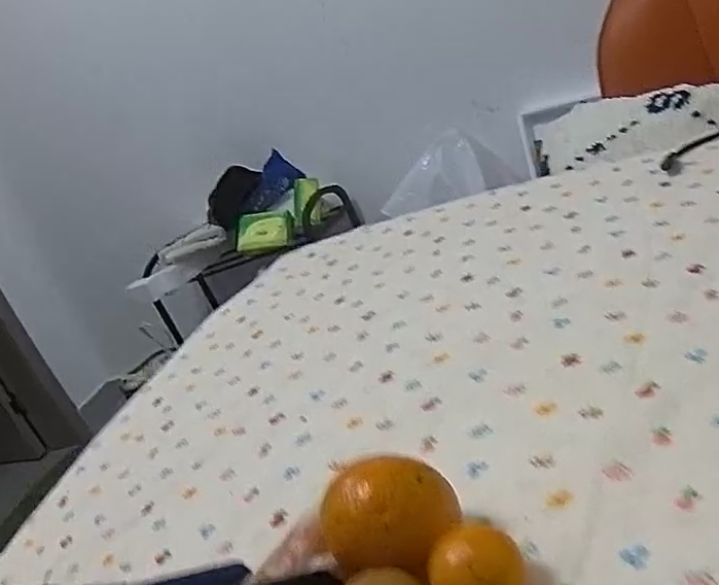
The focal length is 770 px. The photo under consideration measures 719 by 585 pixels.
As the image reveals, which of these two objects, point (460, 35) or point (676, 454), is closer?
point (676, 454)

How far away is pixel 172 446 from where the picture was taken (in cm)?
38.2

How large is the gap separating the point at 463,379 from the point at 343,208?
1678 millimetres

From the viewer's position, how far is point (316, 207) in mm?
1893

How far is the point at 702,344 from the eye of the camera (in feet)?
0.810

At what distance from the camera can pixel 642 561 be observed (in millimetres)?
176

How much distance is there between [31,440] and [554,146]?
8.502 feet

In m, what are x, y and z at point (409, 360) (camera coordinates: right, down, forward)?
(0.022, 0.030, 0.339)

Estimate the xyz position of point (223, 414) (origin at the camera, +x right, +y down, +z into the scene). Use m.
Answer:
(-0.070, 0.059, 0.384)

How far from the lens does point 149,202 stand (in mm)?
2298

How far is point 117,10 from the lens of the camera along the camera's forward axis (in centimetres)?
201.2

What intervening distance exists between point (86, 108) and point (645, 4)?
186.0 centimetres

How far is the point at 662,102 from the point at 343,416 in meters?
0.567

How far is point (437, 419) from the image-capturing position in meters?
0.284

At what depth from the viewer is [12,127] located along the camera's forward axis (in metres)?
2.385

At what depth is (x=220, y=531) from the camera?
0.941 feet

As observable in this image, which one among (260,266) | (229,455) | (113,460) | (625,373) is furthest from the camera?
(260,266)

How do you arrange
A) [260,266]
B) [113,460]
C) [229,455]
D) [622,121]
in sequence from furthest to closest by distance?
1. [260,266]
2. [622,121]
3. [113,460]
4. [229,455]

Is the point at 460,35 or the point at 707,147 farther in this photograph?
the point at 460,35

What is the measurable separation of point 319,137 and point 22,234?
1.307 metres

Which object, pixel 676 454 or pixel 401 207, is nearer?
pixel 676 454

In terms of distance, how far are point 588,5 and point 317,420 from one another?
1.460 m

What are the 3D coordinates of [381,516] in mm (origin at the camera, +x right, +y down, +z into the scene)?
(5, 56, 190)
